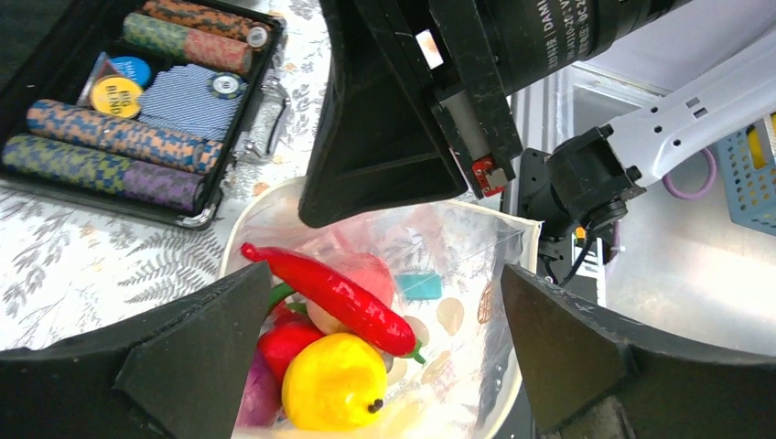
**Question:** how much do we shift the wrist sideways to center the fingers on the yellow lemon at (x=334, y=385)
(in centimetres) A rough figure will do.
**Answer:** left 3 cm

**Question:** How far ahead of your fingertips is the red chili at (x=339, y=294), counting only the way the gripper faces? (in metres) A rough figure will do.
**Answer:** 0.05 m

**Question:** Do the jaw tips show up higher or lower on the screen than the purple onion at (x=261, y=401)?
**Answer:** higher

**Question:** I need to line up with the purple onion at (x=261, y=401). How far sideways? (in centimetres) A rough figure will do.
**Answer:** left 8 cm

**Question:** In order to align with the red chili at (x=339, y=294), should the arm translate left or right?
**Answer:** left

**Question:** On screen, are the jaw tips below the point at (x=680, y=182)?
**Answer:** yes

